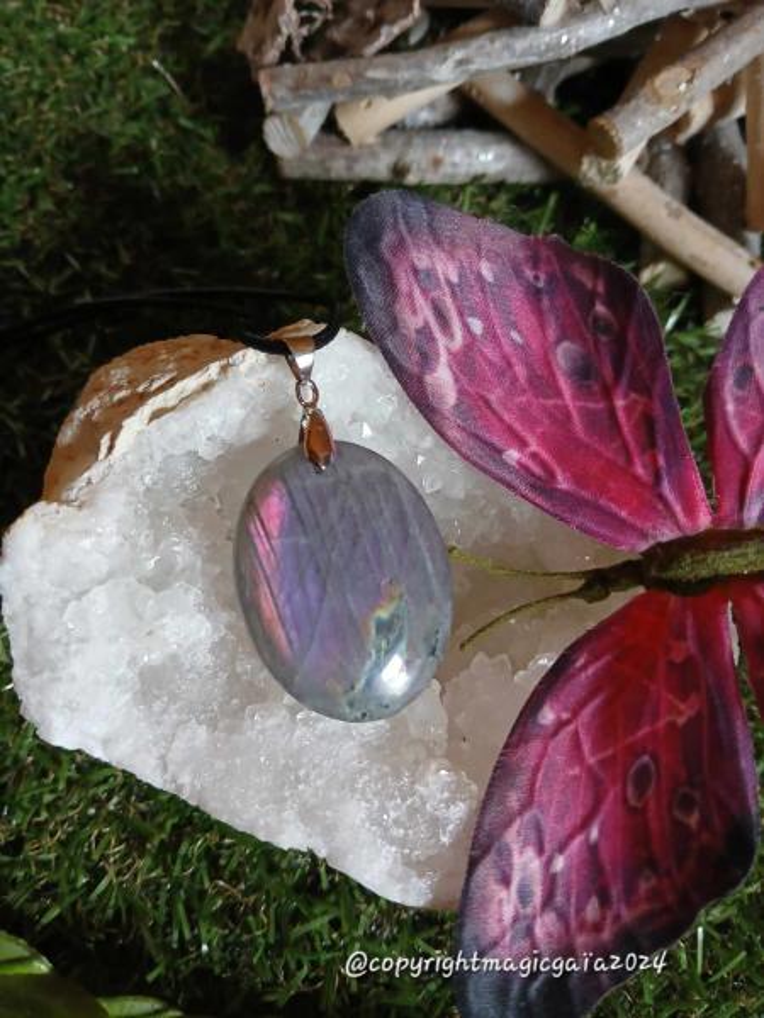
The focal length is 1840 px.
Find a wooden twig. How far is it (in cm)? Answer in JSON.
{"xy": [421, 160], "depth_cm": 27.8}
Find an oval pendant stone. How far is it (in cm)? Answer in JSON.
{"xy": [343, 584], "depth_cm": 20.8}
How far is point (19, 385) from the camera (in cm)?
27.7
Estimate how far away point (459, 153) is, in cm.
27.8
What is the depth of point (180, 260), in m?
0.284
